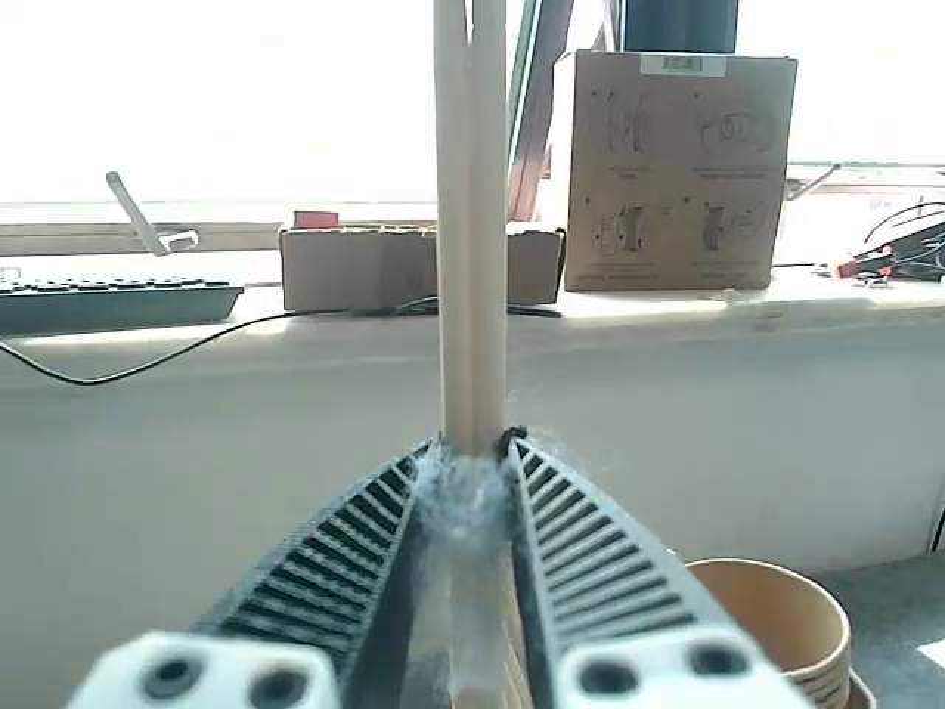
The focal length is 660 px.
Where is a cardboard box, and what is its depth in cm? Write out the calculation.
Pixel: (679, 169)
Edges: (571, 168), (785, 179)
Size in the image = √((785 - 571)² + (179 - 168)²) = 214 px
Actual size ≈ 17.8 cm
Depth = focal length × actual size / size in the image = 660 × 17.8 / 214 = 54.9 cm
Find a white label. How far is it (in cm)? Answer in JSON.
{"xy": [682, 64], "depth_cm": 50.3}
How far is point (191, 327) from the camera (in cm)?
38.3
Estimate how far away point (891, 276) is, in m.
0.596
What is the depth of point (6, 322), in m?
0.351
